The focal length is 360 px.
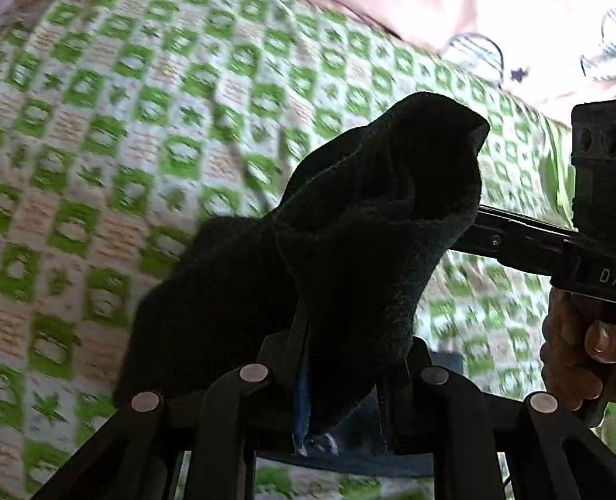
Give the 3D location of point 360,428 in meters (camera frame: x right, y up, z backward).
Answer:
(0.035, -0.129, -0.234)

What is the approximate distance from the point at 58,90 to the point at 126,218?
0.162 m

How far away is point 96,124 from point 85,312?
0.173 meters

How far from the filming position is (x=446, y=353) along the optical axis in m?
0.343

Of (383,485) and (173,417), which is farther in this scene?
(383,485)

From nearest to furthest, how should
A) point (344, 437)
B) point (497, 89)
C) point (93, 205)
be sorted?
point (344, 437) < point (93, 205) < point (497, 89)

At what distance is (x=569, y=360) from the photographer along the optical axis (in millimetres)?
162

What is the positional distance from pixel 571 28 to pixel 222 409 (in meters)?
0.778

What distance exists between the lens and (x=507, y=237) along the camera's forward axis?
0.413 ft

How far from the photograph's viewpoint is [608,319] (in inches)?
5.56

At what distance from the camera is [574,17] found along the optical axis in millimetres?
426

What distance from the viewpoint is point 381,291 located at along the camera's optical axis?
0.085 m

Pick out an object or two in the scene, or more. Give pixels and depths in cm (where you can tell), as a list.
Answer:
- green-and-white checked bed cover (60, 170): 25.1 cm
- dark fleece pants (352, 240)

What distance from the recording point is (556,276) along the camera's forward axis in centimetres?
11.7

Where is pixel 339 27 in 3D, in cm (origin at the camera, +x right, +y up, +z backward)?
(3.8, 31.1, -43.5)

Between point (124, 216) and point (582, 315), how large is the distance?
33.0 cm

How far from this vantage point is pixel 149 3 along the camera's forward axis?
337 millimetres

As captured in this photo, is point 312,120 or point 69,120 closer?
point 69,120
